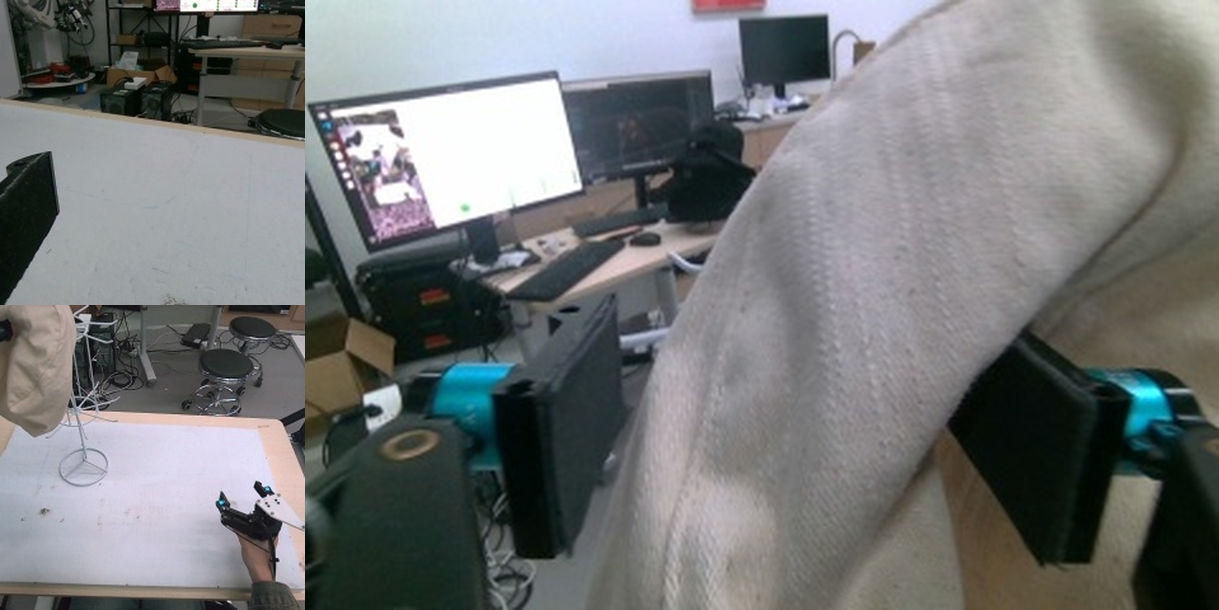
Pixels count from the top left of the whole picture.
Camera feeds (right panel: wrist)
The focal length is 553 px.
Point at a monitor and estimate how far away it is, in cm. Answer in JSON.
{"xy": [451, 153], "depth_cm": 145.2}
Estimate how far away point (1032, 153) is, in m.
0.091
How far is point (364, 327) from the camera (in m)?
2.346
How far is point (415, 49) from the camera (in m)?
2.408
